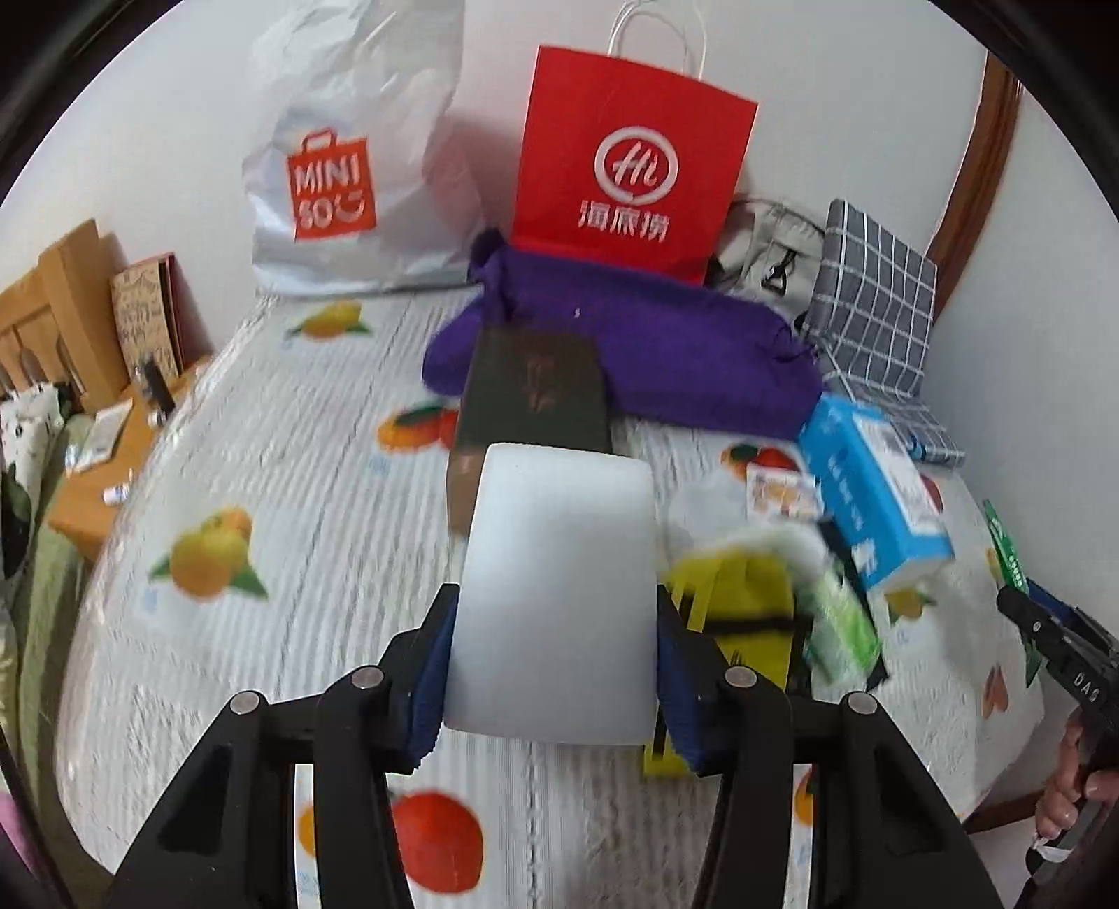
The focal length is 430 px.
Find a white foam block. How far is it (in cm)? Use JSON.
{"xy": [553, 652], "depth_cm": 10.2}
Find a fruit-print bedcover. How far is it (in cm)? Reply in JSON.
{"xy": [281, 535], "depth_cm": 21.0}
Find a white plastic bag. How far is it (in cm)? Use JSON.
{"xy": [359, 184], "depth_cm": 26.4}
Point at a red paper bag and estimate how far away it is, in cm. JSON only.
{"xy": [631, 152], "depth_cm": 32.4}
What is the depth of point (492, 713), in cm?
9.3
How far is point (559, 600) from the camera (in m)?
0.110
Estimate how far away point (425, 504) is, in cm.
24.1
